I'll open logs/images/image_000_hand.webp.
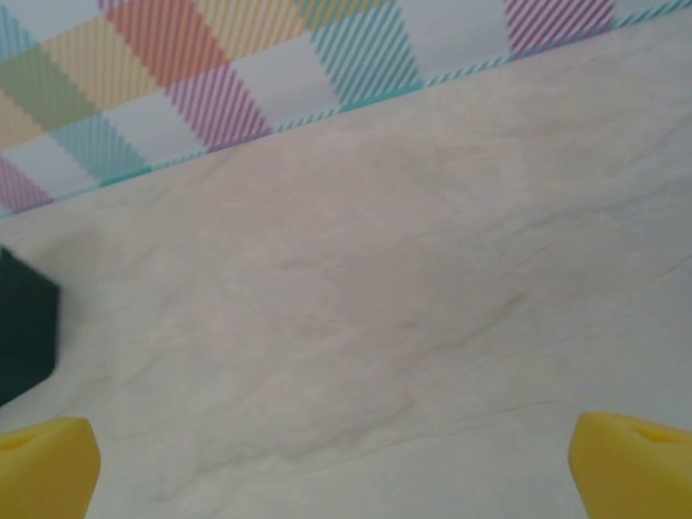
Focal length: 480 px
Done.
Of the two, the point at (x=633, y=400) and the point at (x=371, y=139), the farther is the point at (x=371, y=139).
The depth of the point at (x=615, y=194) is 32.6cm.
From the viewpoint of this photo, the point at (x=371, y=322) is 33.6cm away.
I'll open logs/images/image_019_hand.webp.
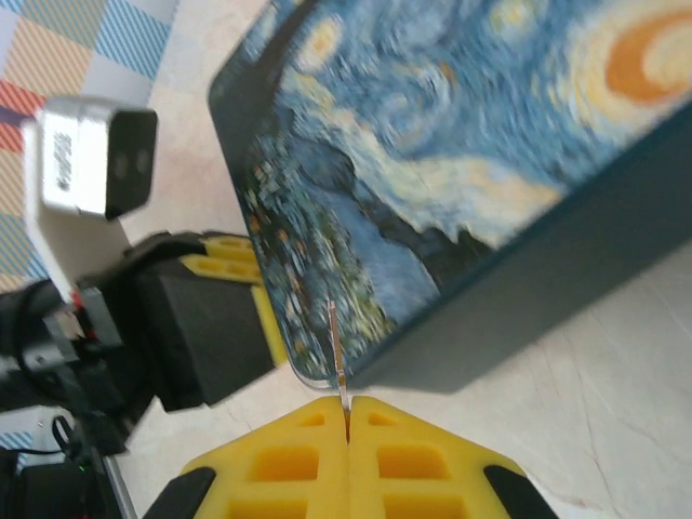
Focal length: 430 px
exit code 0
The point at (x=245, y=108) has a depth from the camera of 18.4cm.
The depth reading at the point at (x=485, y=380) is 17.1cm.
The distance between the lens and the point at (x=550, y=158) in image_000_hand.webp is 36.2cm.
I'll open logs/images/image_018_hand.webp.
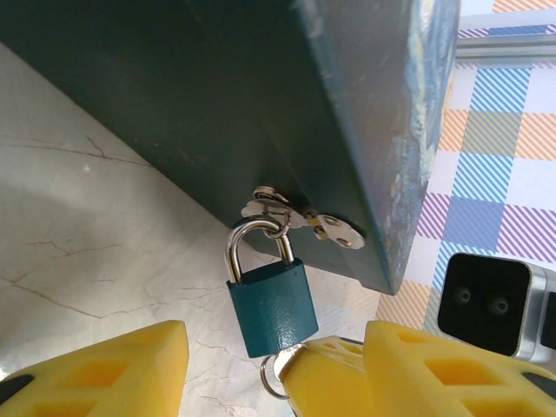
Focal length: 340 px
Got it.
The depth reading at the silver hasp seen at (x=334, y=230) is 9.8cm.
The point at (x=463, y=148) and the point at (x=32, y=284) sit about 72.6cm from each other.
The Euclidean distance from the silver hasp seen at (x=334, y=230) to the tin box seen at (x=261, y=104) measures 5.0cm.
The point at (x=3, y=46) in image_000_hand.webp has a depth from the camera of 46.9cm.
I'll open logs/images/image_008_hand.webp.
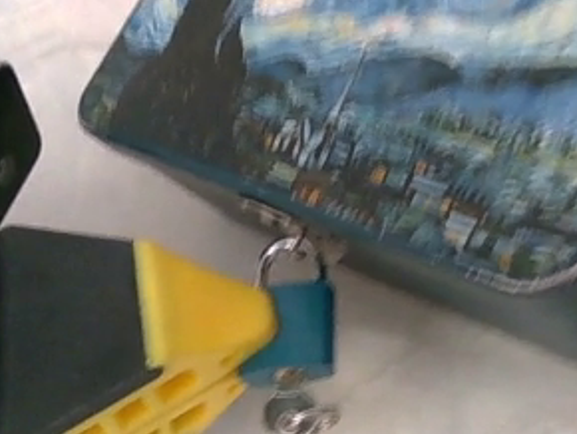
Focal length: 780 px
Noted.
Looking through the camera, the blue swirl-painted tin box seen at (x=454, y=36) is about 18.3cm away.
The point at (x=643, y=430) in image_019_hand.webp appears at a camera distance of 13.1cm.
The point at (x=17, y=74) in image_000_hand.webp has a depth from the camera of 49.4cm.
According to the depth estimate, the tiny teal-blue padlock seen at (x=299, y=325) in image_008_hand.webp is 20.3cm from the camera.
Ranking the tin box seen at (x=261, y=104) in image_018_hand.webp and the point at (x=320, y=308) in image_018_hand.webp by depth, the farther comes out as the point at (x=320, y=308) in image_018_hand.webp.
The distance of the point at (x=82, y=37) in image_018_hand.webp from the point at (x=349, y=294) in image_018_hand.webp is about 37.9cm.
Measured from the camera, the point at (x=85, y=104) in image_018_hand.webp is 8.7cm away.
